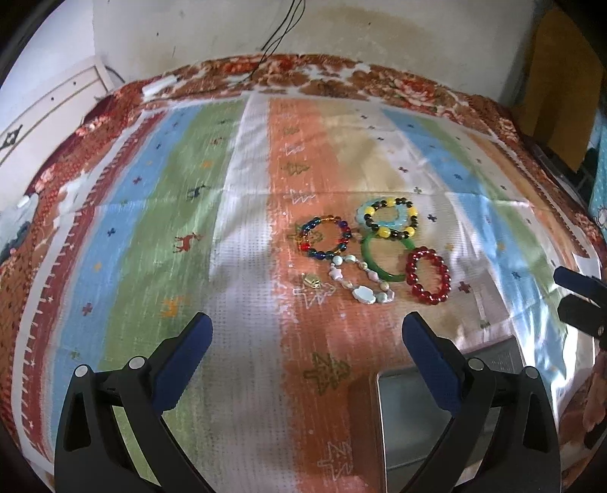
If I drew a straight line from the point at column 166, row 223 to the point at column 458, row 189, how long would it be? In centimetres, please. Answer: 48.6 centimetres
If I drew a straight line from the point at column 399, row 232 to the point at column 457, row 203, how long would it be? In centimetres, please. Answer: 16.9 centimetres
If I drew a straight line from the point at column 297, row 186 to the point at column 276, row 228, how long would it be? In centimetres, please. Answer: 8.7 centimetres
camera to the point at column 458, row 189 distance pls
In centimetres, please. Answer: 36.5 centimetres
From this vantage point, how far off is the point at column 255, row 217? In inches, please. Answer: 11.0 inches
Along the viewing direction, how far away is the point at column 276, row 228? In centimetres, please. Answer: 27.2 centimetres
